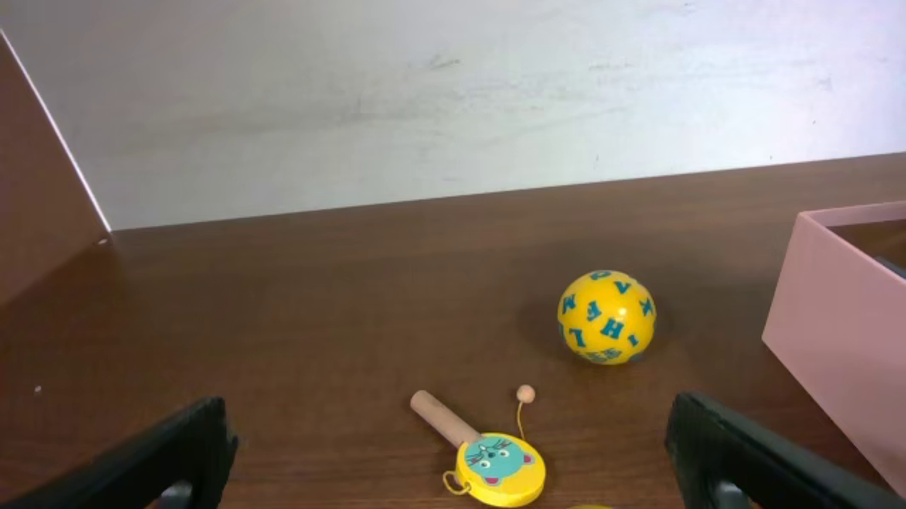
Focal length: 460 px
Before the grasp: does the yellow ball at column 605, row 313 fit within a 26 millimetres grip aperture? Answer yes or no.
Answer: no
